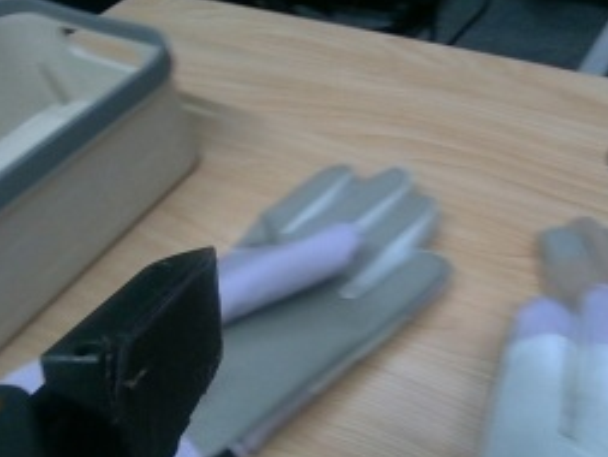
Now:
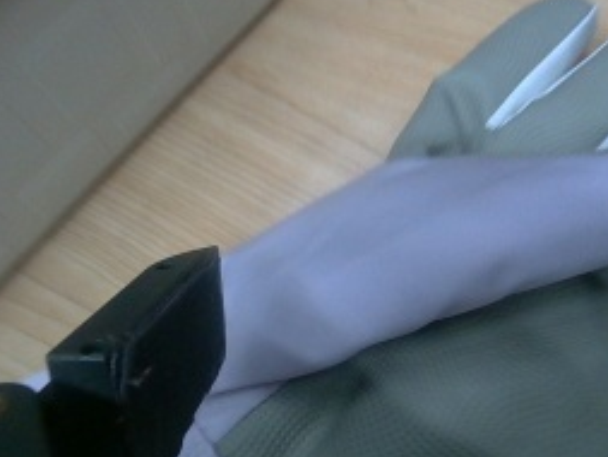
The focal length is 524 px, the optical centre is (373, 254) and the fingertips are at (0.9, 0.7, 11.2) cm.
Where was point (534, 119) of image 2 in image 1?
[305, 228]
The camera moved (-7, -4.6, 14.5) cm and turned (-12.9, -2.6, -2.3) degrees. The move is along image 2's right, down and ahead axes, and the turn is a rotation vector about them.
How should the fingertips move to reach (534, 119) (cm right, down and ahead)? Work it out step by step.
Match in image 1: (305, 228)
Lens distortion: small
Corrected for the turn = (305, 228) rotated by (12.9, 2.6, 2.3) degrees = (331, 104)
Shift in x = 331 - 534 = -203 px
Pixels from centre = 331 - 373 = -42 px
Depth = (focal length · move right - pixels from centre · move ahead) / shift = (524 · (-7) - (-42) · 14.5) / (-203) = (-3668 - (-609)) / (-203) = -3059 / (-203) = 15.1 cm
Right of the camera = (x - centre x) · depth / focal length = (534 - 373) · 15.1 / 524 = 4.6 cm
Down from the camera = (y - centre y) · depth / focal length = (119 - 254) · 15.1 / 524 = -3.9 cm
Offset = (right, down, depth) - fingertips = (4.6, -3.9, 15.1) - (0.9, 0.7, 11.2) = (3.7, -4.6, 3.9) cm
Between the fingers? no
